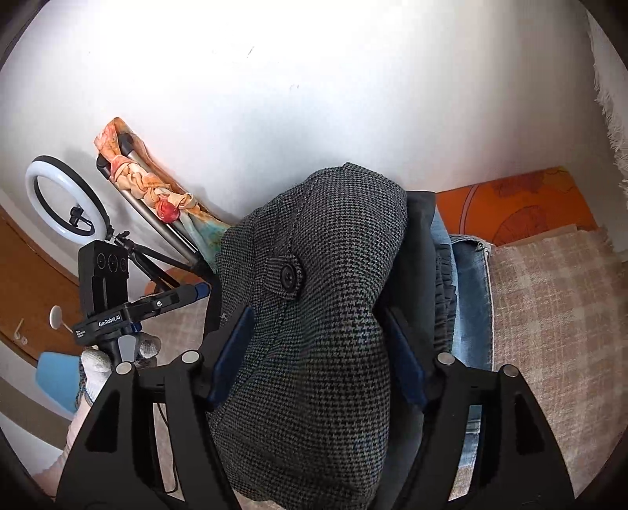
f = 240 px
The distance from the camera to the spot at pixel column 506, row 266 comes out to 16cm.
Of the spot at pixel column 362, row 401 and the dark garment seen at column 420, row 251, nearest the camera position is the spot at pixel column 362, row 401.
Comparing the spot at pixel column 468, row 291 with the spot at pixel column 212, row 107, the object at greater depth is the spot at pixel column 212, row 107.
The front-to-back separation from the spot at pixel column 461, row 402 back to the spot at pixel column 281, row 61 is 11cm.
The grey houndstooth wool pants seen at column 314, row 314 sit 11cm from the camera.
